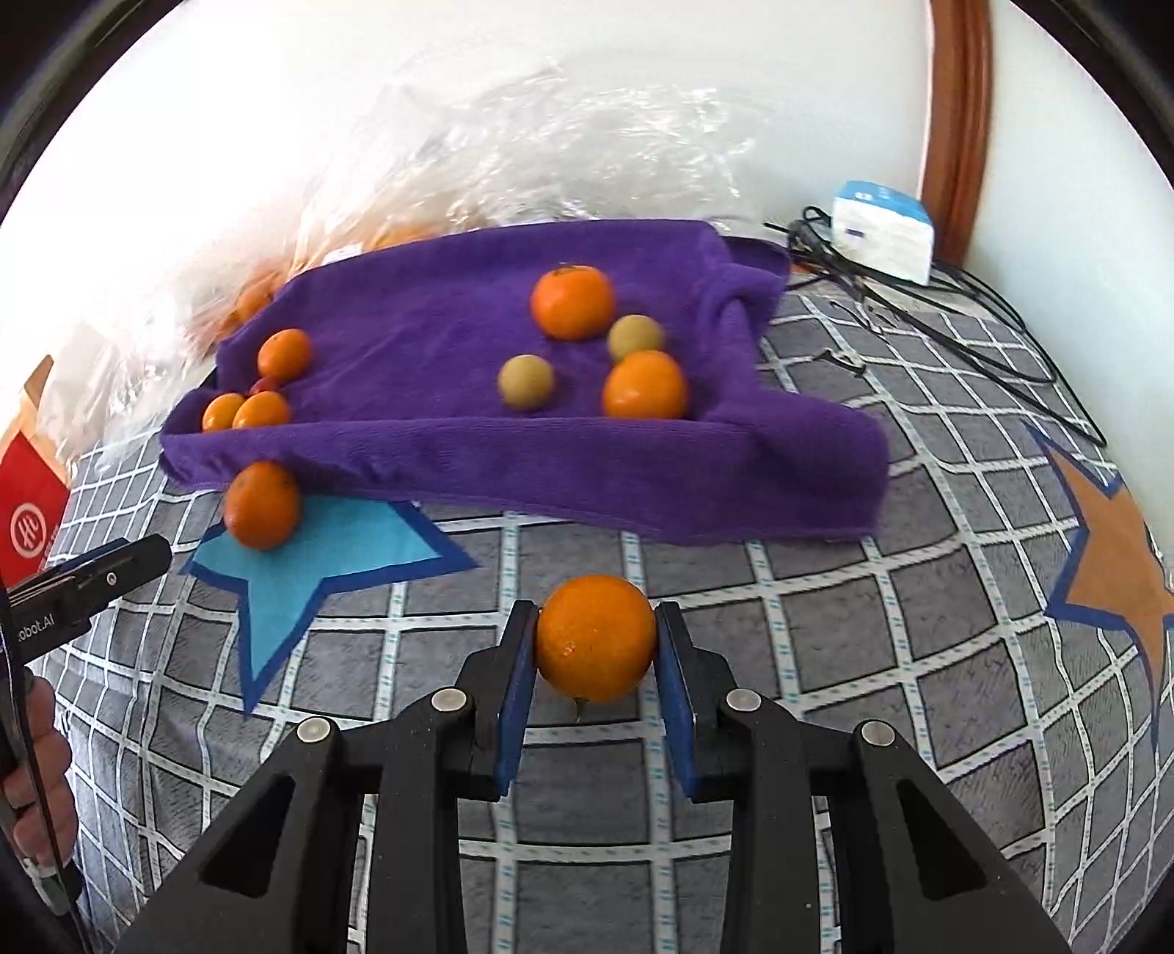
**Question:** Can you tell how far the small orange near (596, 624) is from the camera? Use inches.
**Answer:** Its depth is about 4.0 in.

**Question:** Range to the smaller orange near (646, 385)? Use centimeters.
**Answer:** Roughly 16.1 cm from the viewpoint.

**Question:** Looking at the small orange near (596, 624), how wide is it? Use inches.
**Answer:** The small orange near (596, 624): about 1.1 in.

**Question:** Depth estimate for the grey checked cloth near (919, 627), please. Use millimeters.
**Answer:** Roughly 118 mm from the viewpoint.

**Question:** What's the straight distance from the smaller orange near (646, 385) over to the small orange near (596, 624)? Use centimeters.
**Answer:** 9.4 cm

